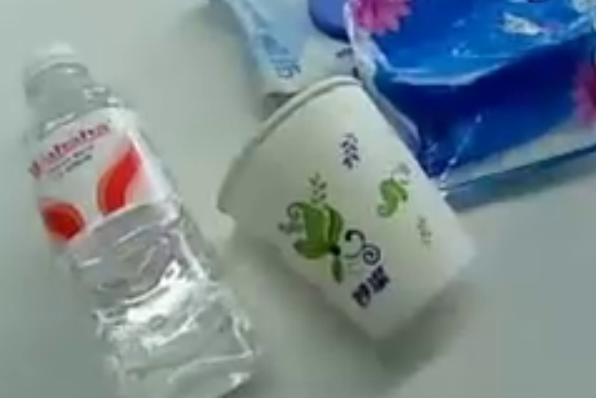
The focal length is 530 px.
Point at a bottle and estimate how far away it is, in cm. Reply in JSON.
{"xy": [174, 331], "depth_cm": 18.3}
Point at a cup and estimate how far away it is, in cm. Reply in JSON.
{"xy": [324, 183], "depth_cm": 17.6}
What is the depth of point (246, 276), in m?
0.227
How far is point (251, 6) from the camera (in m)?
0.265
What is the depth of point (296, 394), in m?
0.207
